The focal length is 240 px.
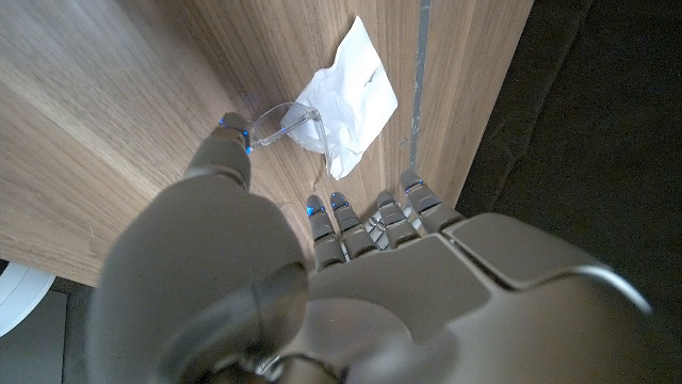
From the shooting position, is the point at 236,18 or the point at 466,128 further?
the point at 466,128

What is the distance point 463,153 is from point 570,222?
29.4cm

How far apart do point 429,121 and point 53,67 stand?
453 mm

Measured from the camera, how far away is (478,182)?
75.2 centimetres

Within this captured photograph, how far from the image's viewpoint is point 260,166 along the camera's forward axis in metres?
0.28

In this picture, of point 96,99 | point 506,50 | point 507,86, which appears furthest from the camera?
point 507,86

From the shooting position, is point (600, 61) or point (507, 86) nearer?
point (600, 61)

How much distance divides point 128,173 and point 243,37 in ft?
0.49

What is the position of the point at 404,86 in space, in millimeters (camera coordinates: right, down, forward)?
(99, -148, 342)

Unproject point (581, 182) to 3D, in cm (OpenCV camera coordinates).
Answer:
(51.9, -3.0, 50.2)

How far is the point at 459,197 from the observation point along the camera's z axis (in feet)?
2.87

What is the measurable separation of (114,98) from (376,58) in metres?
0.25

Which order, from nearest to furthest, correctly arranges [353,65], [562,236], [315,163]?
[353,65], [315,163], [562,236]

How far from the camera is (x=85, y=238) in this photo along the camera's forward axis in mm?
221

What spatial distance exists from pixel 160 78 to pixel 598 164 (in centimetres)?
69.7

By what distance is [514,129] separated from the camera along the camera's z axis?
555mm

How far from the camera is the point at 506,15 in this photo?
0.37m

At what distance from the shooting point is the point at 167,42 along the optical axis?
6.80 inches

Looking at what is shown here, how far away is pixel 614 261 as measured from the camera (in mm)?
547

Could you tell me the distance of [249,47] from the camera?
0.670ft

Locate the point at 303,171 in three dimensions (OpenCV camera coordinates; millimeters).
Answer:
(-45, -35, 329)

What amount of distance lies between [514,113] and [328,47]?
0.50 metres

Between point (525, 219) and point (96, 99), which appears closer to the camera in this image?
point (96, 99)
